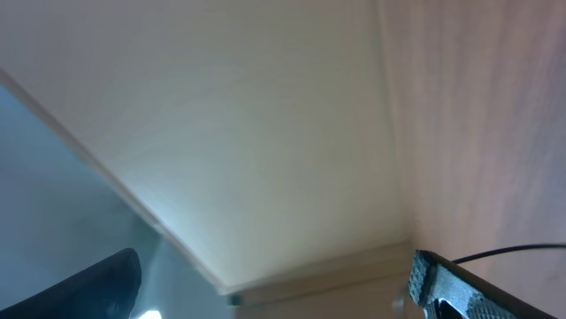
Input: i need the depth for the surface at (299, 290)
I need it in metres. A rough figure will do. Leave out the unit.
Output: 1.11
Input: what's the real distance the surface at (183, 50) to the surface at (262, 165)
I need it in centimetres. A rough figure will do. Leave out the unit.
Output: 35
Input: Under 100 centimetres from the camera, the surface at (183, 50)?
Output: yes
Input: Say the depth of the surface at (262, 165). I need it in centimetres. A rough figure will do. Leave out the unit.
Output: 78
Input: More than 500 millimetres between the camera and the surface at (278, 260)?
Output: yes
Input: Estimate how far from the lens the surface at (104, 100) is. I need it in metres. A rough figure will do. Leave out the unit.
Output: 0.62
